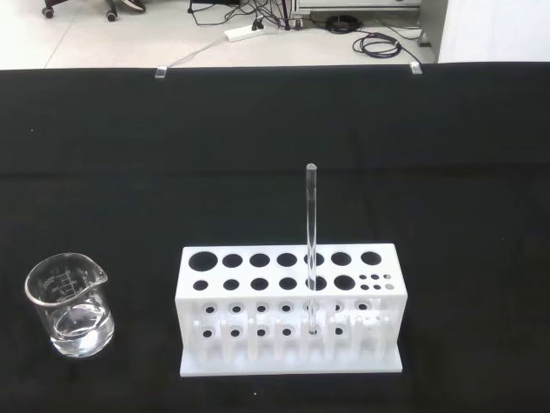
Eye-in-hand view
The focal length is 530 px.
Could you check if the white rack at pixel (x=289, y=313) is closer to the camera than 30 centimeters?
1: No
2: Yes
1
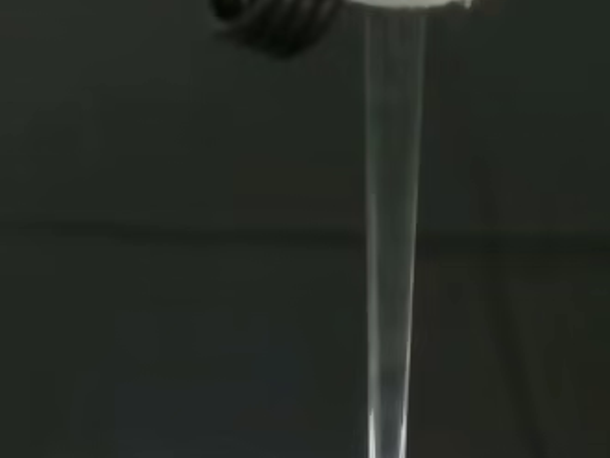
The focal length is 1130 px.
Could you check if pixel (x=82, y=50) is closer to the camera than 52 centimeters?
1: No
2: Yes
1
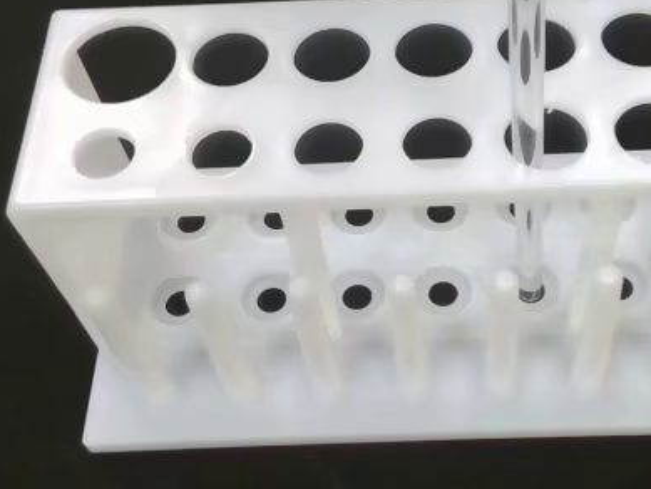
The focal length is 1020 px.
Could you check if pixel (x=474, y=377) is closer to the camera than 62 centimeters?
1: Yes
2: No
1
